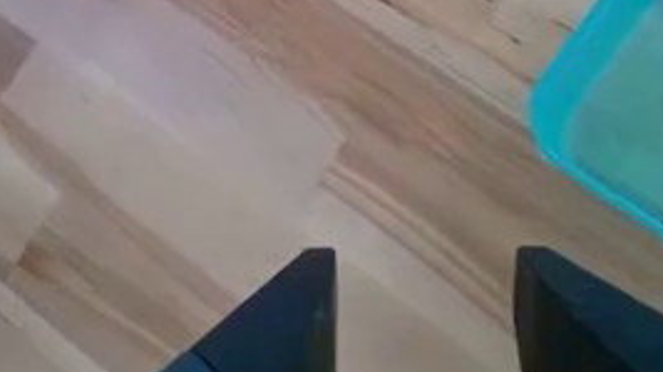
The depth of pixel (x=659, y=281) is 10.6 in.
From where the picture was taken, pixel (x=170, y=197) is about 12.6 in away.
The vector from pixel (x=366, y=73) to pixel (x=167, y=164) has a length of 3.4 in.
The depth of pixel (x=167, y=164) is 12.6 in.
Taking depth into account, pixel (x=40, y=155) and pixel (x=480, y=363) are 7.7 in apart.
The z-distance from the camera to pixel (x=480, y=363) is 11.1 in.
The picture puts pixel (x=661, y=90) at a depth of 10.9 in.
